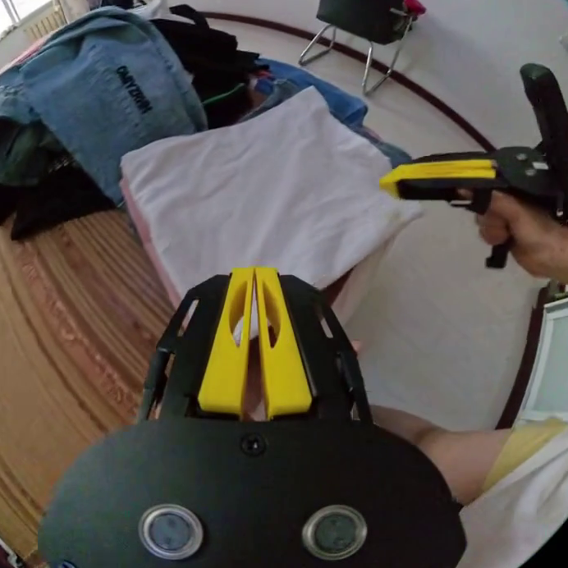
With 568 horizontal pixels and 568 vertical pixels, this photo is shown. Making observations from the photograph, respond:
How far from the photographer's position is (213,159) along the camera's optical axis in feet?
0.963

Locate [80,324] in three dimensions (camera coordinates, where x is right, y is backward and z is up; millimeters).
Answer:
(-317, -270, -71)

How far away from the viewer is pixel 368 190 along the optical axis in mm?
340

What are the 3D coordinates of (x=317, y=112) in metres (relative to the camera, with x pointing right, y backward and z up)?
(0.072, -0.360, 0.319)

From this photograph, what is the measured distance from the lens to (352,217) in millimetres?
321

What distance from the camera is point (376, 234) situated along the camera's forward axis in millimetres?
310

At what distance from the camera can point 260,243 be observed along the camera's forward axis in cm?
28.9

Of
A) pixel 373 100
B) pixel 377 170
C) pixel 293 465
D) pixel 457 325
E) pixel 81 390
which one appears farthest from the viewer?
pixel 373 100

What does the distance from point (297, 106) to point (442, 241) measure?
1183 mm

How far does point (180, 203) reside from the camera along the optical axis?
265 mm

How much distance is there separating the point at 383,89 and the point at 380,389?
232.6 centimetres

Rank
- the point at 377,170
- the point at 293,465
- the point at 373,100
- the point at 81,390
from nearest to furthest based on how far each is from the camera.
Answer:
the point at 293,465
the point at 81,390
the point at 377,170
the point at 373,100

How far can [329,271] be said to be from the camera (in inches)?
11.53

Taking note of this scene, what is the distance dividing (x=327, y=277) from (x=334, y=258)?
28mm

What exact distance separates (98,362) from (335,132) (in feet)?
1.818

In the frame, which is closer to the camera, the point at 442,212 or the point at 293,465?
the point at 293,465

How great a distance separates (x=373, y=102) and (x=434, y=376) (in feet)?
6.356

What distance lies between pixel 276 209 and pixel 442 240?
124.9 centimetres

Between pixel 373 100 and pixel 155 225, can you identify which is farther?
pixel 373 100

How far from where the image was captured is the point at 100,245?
312 mm

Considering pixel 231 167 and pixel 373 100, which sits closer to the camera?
pixel 231 167

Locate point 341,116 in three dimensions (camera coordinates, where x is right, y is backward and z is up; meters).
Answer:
(0.143, -0.440, 0.379)

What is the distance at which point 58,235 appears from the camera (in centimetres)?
29.5
